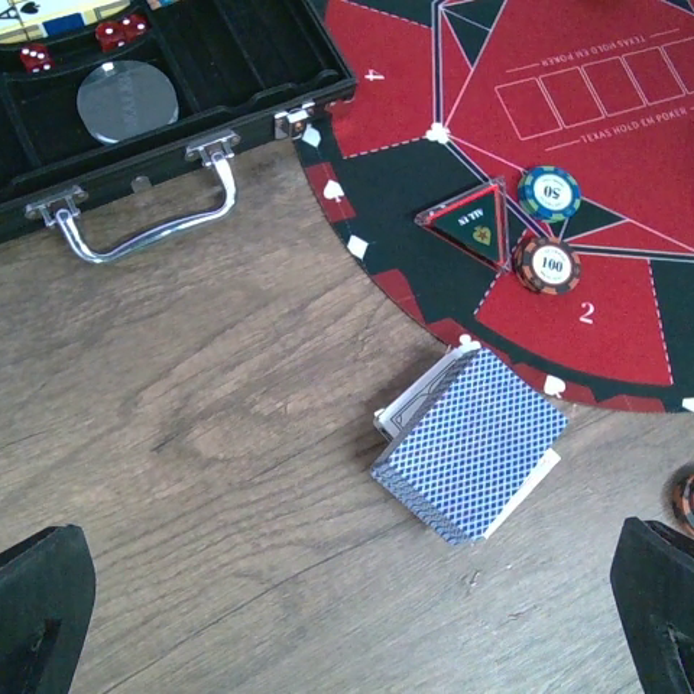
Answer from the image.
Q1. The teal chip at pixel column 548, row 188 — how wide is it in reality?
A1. approximately 0.042 m

